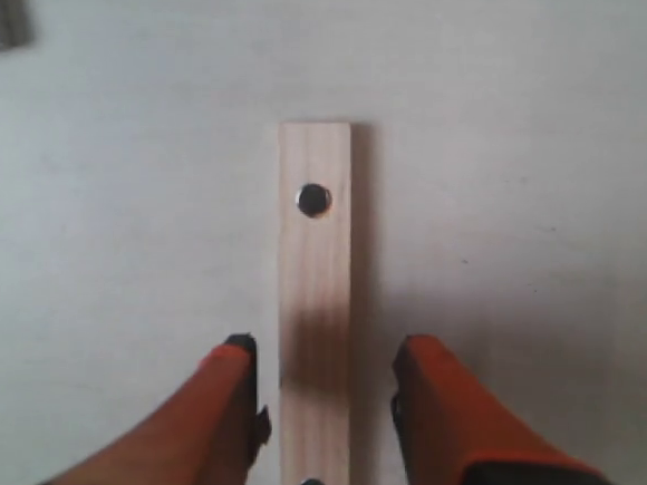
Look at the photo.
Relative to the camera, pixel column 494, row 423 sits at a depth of 83 mm.
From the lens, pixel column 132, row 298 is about 142 mm away.
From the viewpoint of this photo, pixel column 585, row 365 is 137 mm away.
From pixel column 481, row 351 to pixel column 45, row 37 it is 129 mm.
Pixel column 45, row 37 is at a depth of 130 mm.
